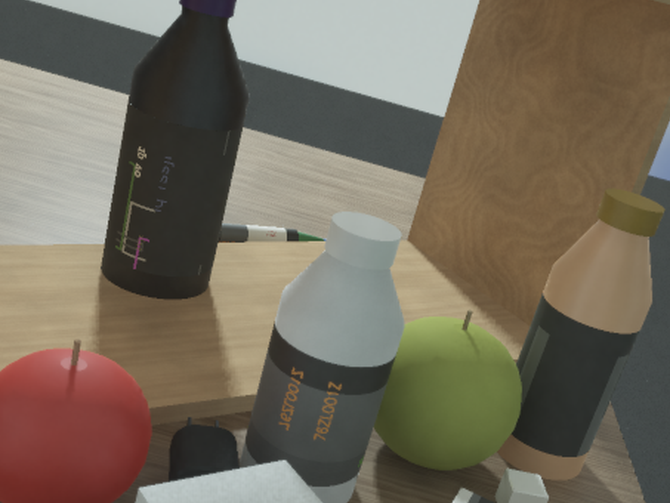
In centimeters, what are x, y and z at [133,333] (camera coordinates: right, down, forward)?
(-10.8, 4.4, 48.6)

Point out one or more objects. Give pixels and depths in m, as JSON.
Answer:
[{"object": "cube", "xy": [522, 493], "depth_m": 0.422}, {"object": "bottle", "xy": [178, 151], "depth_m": 0.498}]

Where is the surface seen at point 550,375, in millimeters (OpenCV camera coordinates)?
(110, 63, 455)

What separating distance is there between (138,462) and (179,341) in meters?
0.146

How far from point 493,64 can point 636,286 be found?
27.1cm

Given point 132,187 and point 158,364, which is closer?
point 158,364

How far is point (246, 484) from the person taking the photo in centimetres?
32.2

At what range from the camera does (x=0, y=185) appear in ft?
2.156

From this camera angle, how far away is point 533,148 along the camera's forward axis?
0.630 meters

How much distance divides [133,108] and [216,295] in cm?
12.3

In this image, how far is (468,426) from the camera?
0.417 m

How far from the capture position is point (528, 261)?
635 mm

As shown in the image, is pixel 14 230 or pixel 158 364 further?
pixel 14 230

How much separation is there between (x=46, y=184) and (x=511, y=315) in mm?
356

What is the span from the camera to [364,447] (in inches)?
15.78

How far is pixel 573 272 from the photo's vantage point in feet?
1.460

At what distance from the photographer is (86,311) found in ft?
1.627
